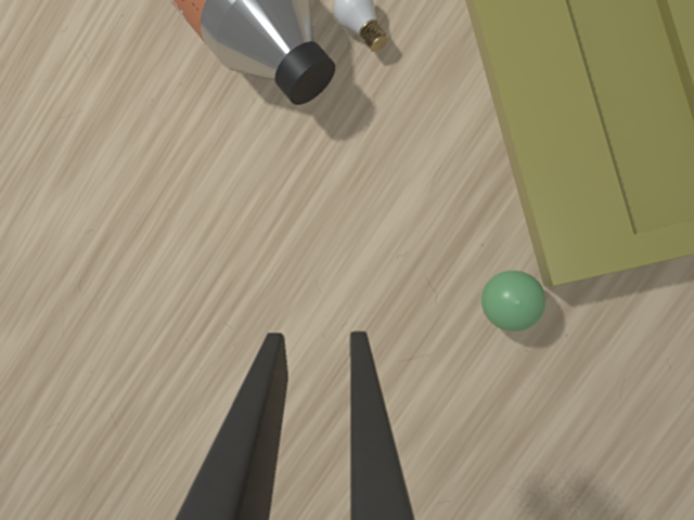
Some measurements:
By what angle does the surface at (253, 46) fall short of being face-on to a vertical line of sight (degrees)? 45
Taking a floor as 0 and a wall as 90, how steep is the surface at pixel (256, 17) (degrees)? 32
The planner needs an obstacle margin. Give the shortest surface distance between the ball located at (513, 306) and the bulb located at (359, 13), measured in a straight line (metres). 0.138
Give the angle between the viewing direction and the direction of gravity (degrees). 11
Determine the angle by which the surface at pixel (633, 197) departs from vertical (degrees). 90
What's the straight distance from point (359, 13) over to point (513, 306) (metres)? 0.172
